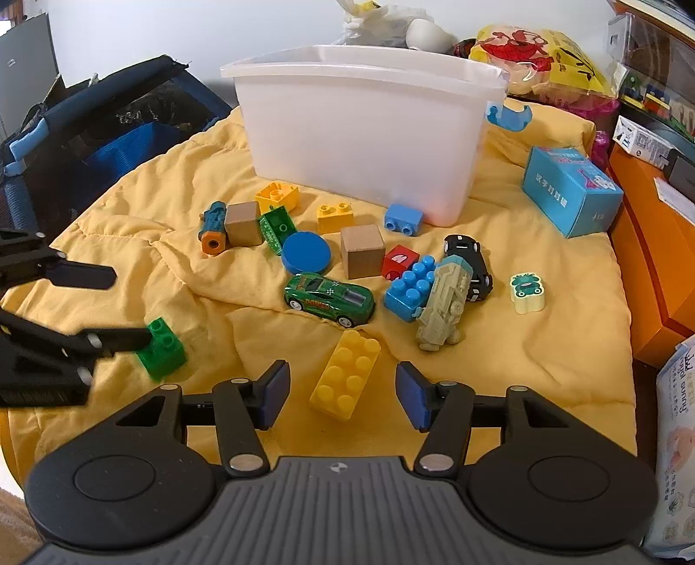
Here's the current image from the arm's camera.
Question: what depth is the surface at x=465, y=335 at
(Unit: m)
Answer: Roughly 0.208m from the viewpoint.

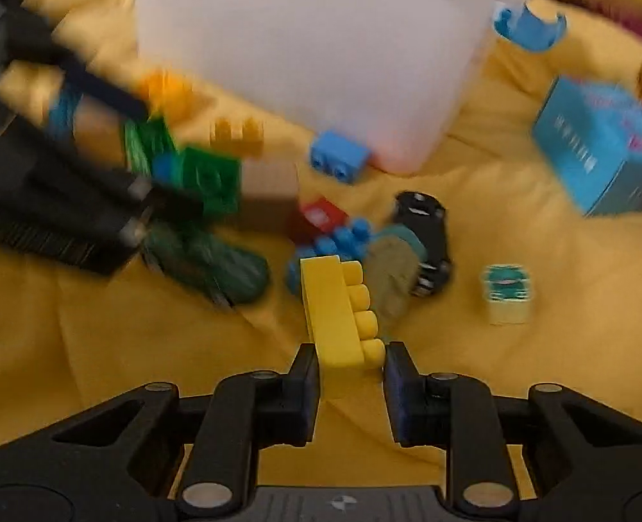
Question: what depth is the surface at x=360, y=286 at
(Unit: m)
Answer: Roughly 0.155m from the viewpoint.

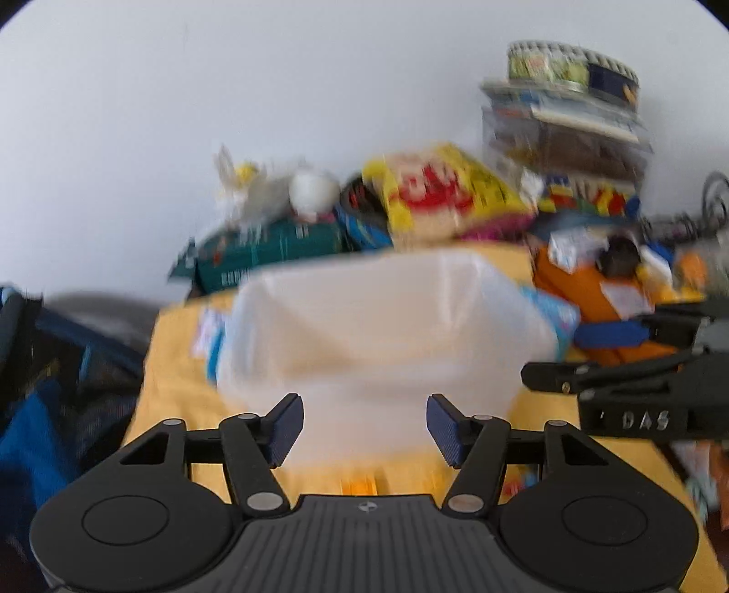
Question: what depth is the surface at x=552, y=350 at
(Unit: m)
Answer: Roughly 0.248m from the viewpoint.

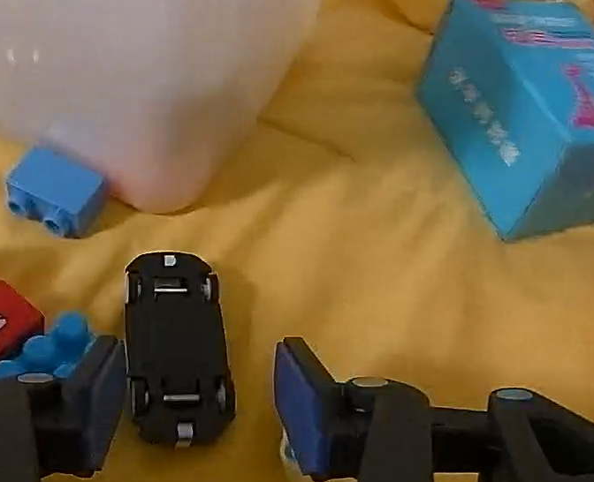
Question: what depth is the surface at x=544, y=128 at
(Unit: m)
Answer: Roughly 0.249m from the viewpoint.

